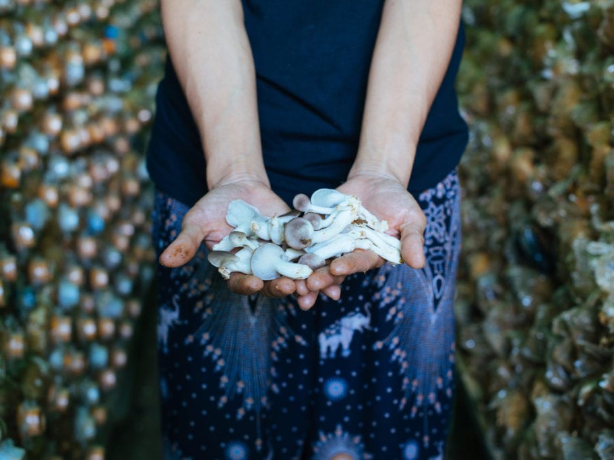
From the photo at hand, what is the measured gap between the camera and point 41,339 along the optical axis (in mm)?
1470

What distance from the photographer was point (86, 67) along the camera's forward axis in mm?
1835

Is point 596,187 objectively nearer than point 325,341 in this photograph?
No

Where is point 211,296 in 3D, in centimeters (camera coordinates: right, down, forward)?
(-14, 10, 106)

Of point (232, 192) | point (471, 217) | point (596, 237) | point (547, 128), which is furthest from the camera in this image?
point (471, 217)

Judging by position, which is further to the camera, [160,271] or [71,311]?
[71,311]

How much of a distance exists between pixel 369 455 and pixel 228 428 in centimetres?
21

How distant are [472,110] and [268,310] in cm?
125

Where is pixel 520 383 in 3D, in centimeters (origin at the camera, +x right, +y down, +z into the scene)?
(48, 35, 166)

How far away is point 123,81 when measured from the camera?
2064mm

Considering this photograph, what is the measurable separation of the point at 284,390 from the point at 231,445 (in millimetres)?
129

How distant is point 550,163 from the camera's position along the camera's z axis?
5.41 feet

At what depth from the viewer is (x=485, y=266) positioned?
1971 mm

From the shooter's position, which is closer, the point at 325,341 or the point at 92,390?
the point at 325,341

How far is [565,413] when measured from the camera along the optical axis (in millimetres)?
1426

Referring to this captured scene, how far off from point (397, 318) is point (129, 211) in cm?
125

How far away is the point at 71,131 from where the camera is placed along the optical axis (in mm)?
1702

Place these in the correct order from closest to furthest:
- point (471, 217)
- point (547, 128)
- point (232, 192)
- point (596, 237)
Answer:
1. point (232, 192)
2. point (596, 237)
3. point (547, 128)
4. point (471, 217)

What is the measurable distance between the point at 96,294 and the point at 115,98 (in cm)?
54

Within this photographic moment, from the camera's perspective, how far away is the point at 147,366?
92.4 inches

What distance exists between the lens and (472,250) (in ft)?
6.75

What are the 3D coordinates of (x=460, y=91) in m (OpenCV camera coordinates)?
(0.45, -0.40, 2.16)

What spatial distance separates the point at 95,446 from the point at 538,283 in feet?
3.54
